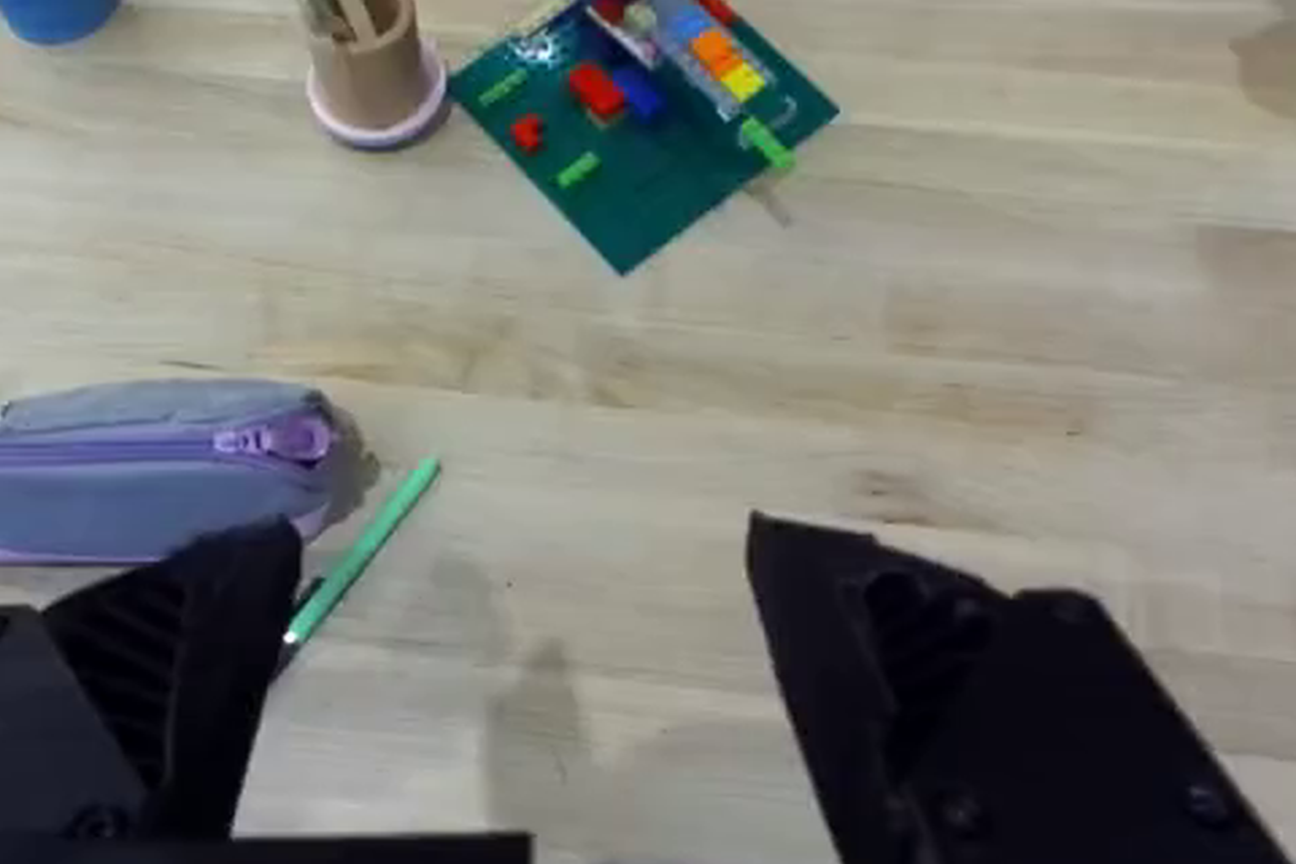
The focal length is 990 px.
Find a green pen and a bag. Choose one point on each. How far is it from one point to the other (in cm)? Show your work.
Green pen: at (417, 481), depth ≈ 49.8 cm
Bag: at (87, 476), depth ≈ 43.2 cm
Difference in the image plane ≈ 13.7 cm
Depth difference = 49.8 - 43.2 = 6.6 cm
Distance = √(difference in the image plane² + depth difference²) = √(13.7² + 6.6²) = 15.2 cm
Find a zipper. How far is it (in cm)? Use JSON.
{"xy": [284, 444], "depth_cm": 42.6}
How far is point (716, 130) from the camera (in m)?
0.55
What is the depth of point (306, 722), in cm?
47.4
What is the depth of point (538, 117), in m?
0.55
